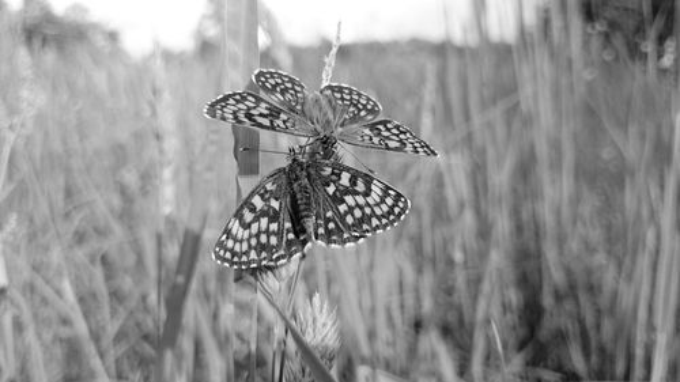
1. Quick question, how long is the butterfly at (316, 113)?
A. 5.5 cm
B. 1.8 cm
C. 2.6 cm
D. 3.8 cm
D.
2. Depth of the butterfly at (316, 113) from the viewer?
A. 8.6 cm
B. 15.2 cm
B.
